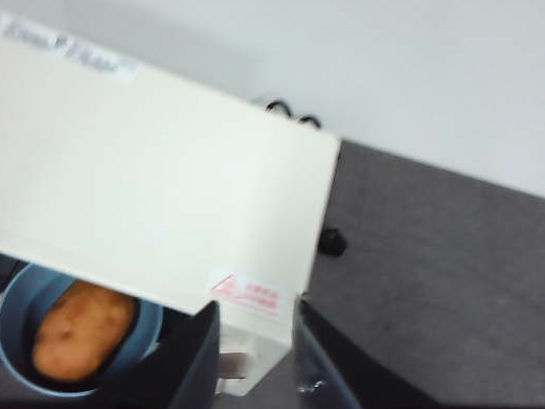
How far is the potato at x=78, y=332 from where the picture was taken? Round it.
Approximately 35 cm
How far is the spot at x=33, y=368 from where the picture was taken? Round it.
Approximately 35 cm
How far is the spot at x=525, y=8 from where the picture was taken? Round it.
Approximately 53 cm
How far is the spot at x=396, y=385 from where the picture was taken? Round it.
Approximately 9 cm
How far is the spot at x=229, y=164 from where the picture was taken? Round it.
Approximately 38 cm
How far is the spot at x=270, y=171 from where the picture was taken? Round it.
Approximately 39 cm
